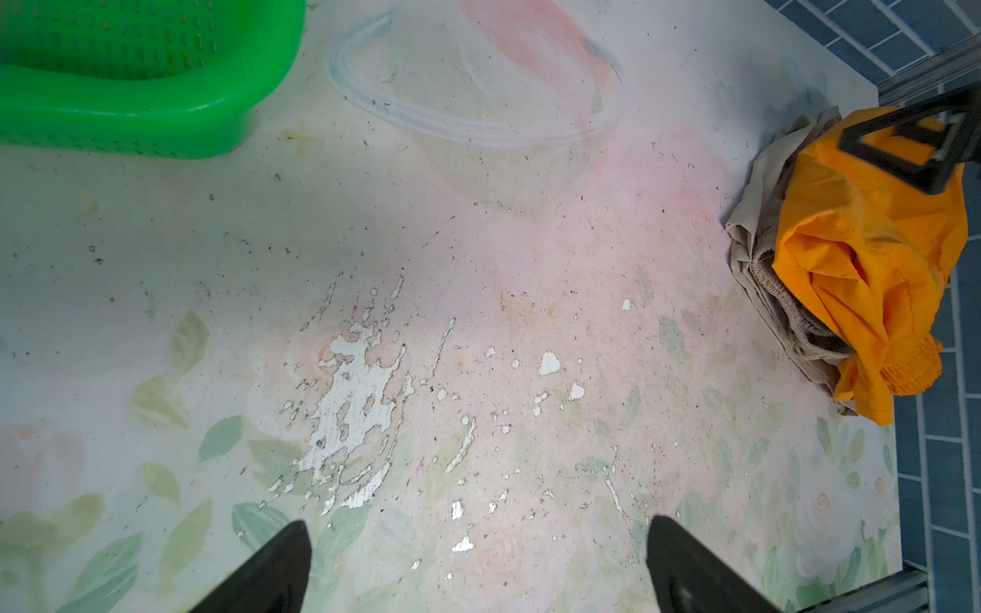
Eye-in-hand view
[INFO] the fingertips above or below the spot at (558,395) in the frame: below
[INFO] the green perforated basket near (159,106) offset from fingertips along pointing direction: 7.5 cm
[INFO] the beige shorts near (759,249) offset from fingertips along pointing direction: 30.4 cm
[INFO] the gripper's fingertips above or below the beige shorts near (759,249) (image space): below
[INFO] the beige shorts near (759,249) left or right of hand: right
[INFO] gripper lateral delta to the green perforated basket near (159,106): 10.4 cm to the left
